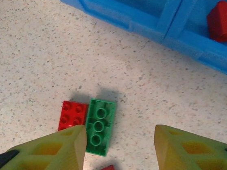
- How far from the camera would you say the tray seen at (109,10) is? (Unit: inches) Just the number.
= 7.2
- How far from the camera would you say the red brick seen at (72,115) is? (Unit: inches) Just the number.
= 8.0
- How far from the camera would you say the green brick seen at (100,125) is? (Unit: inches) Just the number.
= 7.8
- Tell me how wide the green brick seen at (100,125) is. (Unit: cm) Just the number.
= 3.2
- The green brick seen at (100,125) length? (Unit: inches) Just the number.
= 2.5
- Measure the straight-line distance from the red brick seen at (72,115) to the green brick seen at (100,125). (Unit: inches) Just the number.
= 1.5
